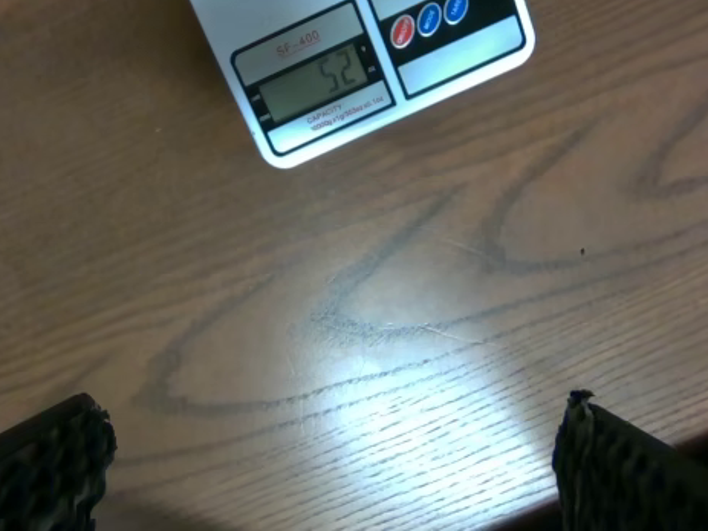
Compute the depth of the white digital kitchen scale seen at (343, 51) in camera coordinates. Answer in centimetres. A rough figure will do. 25 cm
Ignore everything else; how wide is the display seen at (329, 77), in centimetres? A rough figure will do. 2 cm
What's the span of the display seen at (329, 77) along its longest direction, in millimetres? 51 mm
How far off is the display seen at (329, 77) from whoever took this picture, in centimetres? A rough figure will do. 25 cm
